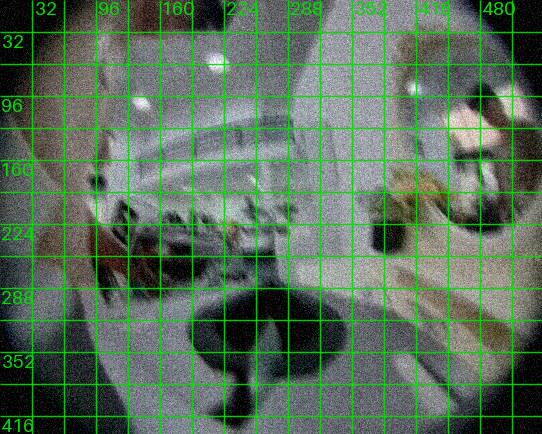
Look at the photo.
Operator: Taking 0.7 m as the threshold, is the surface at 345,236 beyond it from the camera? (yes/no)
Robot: yes
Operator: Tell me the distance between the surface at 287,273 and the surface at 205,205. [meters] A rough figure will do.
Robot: 5.6 m
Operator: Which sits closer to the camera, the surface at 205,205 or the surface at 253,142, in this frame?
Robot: the surface at 253,142
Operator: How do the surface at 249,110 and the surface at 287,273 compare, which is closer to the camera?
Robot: the surface at 287,273
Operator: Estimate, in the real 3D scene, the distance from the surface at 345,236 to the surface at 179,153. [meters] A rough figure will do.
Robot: 5.1 m
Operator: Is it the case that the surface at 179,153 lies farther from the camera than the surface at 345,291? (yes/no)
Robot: yes
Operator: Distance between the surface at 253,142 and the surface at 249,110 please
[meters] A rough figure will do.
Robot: 1.3 m
